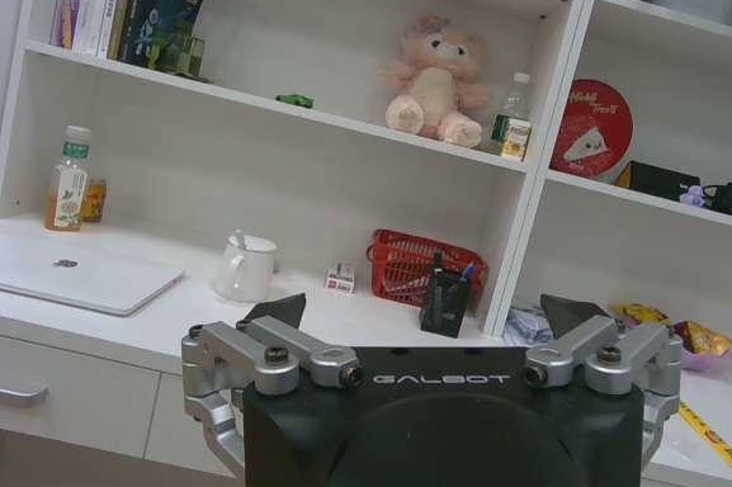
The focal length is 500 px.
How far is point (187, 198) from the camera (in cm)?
118.0
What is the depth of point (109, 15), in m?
0.950
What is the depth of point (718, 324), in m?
1.239
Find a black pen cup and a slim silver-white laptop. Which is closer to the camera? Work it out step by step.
Black pen cup: at (445, 303), depth ≈ 91.0 cm
Slim silver-white laptop: at (83, 274), depth ≈ 76.1 cm
Comparison: 76.1 < 91.0
Closer to the camera: slim silver-white laptop
